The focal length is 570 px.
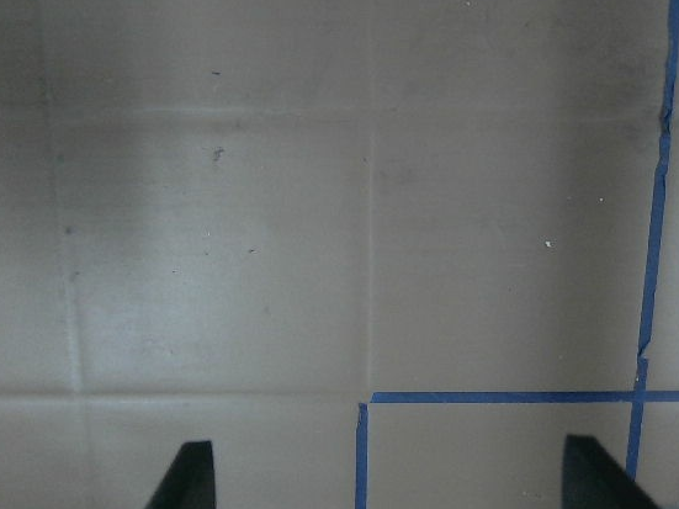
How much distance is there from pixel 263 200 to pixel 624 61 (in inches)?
11.95

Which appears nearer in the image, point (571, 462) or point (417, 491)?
point (571, 462)

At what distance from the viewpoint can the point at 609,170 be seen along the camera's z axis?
45.8cm

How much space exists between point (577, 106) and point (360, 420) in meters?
0.317

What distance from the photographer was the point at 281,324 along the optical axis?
486 millimetres

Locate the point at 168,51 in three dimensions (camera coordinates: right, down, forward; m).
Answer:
(-0.132, -0.157, 0.441)

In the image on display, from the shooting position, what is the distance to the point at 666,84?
1.459ft

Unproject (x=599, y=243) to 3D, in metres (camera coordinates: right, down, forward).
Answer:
(0.214, -0.009, 0.471)

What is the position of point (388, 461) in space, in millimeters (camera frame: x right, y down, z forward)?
(44, 184, 512)

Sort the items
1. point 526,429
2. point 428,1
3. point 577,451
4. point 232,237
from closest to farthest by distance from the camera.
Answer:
point 577,451 < point 428,1 < point 232,237 < point 526,429

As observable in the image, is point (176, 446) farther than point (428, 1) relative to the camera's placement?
Yes

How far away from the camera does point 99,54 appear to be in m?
0.442

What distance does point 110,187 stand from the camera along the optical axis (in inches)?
18.22

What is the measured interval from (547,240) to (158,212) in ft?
1.049

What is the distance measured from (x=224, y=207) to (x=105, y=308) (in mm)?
135

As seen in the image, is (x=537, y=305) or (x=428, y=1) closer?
(x=428, y=1)

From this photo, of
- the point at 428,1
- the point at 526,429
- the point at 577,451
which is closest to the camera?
the point at 577,451

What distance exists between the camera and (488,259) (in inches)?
18.65

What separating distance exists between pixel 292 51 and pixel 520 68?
17.8cm

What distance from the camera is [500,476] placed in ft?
1.688

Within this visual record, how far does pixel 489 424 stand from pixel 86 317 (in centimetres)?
35.9

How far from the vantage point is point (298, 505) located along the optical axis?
1.709 feet

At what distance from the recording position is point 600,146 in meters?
0.455
